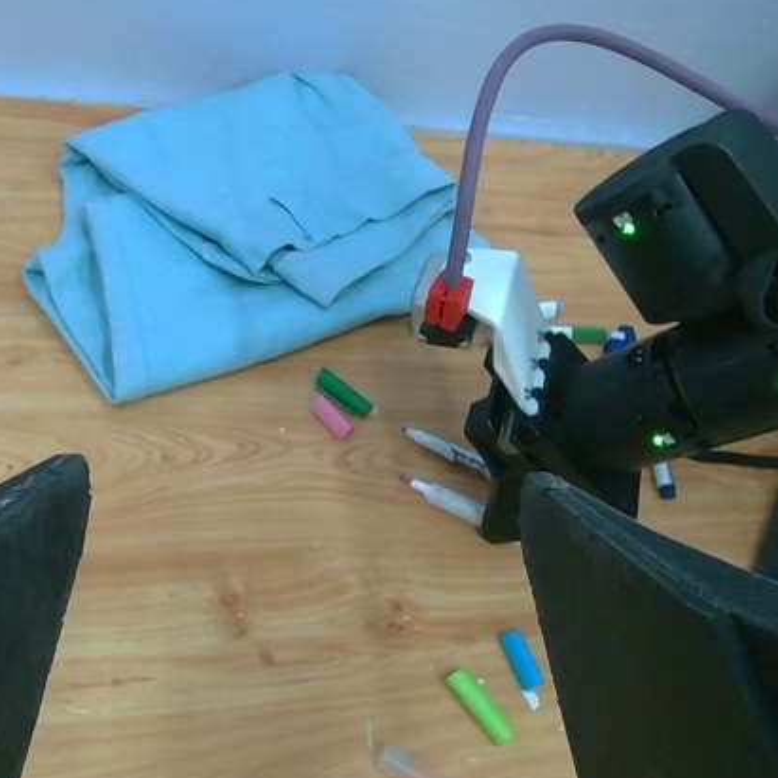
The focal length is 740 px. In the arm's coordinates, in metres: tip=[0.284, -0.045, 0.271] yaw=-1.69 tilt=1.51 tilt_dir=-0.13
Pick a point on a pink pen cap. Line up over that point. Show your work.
Pink pen cap: at (328, 415)
Going straight down, the gripper lands at: (213, 742)
Error right in the picture ~ 0.055 m
Error up in the picture ~ 0.191 m
Picture right, in the arm's axes = (cos(yaw), sin(yaw)) = (cos(-1.69), sin(-1.69)) = (-0.119, -0.993)
Picture up, in the arm's axes = (-sin(yaw), cos(yaw)) = (0.993, -0.119)
Move = error right * picture right + error up * picture up = 0.055 * (-0.119, -0.993) + 0.191 * (0.993, -0.119) = (0.183, -0.077) m
New position = tip + move = (0.284, -0.045) + (0.183, -0.077) = (0.467, -0.122) m
Length of the move = sqrt(0.183**2 + (-0.077)**2) = 0.199 m
Lined up already (within 0.02 m)? 0.199 >= 0.02, so no
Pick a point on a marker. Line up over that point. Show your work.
Marker: at (442, 496)
Going straight down, the gripper lands at: (213, 742)
Error right in the picture ~ 0.125 m
Error up in the picture ~ 0.143 m
Picture right, in the arm's axes = (cos(yaw), sin(yaw)) = (cos(-1.69), sin(-1.69)) = (-0.119, -0.993)
Picture up, in the arm's axes = (-sin(yaw), cos(yaw)) = (0.993, -0.119)
Move = error right * picture right + error up * picture up = 0.125 * (-0.119, -0.993) + 0.143 * (0.993, -0.119) = (0.127, -0.141) m
New position = tip + move = (0.284, -0.045) + (0.127, -0.141) = (0.411, -0.186) m
Length of the move = sqrt(0.127**2 + (-0.141)**2) = 0.190 m
Lined up already (within 0.02 m)? 0.190 >= 0.02, so no
